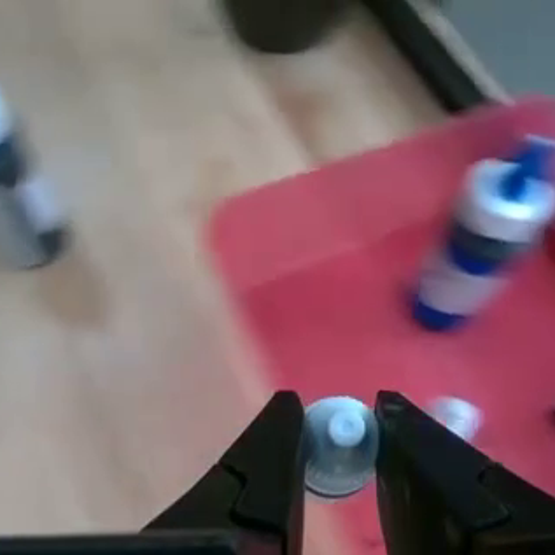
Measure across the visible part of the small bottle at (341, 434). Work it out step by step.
True size ~ 1.9 cm
Edge pixels: (341, 396), (341, 496)
Size in pixels = 496 - 396 = 100 px
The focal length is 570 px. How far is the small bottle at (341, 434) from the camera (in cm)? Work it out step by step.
Depth = focal length * true size / size in pixels = 570 * 1.9 / 100 = 10.8 cm
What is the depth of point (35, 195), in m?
0.256
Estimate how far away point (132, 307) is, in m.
0.283
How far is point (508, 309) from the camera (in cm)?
29.5
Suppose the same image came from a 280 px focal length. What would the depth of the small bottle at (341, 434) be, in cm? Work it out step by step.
Depth = focal length * true size / size in pixels = 280 * 1.9 / 100 = 5.3 cm
